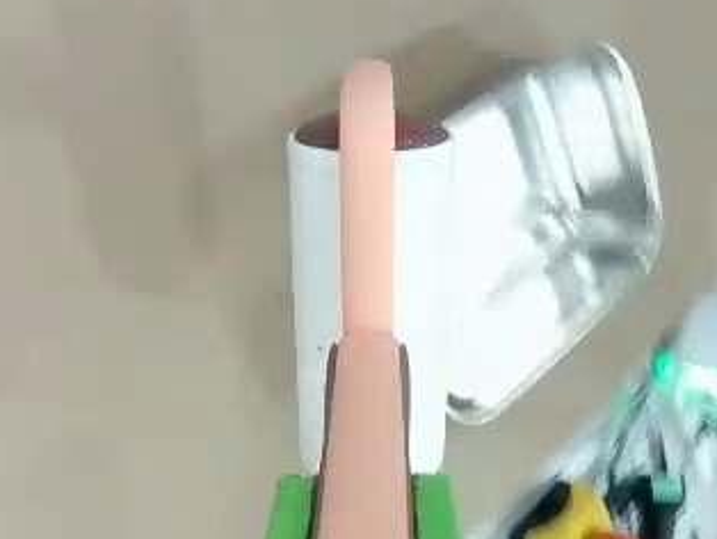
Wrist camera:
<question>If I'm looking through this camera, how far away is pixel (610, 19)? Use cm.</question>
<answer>The range from the camera to pixel (610, 19) is 48.6 centimeters.</answer>
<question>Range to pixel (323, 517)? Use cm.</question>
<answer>In this image, the depth of pixel (323, 517) is roughly 12.2 centimeters.</answer>
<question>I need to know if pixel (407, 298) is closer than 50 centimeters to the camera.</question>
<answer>Yes</answer>
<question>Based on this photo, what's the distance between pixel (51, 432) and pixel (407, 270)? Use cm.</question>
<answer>Straight-line distance, pixel (51, 432) to pixel (407, 270): 18.1 centimeters.</answer>
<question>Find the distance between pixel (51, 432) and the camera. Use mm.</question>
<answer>The depth of pixel (51, 432) is 307 millimeters.</answer>
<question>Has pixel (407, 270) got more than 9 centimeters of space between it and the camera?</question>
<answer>Yes</answer>
